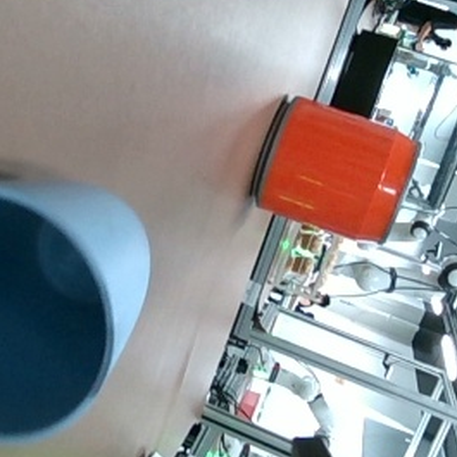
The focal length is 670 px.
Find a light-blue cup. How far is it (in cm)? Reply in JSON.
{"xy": [7, 287], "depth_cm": 26.6}
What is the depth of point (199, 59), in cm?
46.6
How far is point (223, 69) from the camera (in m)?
0.548
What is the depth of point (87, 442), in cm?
55.5
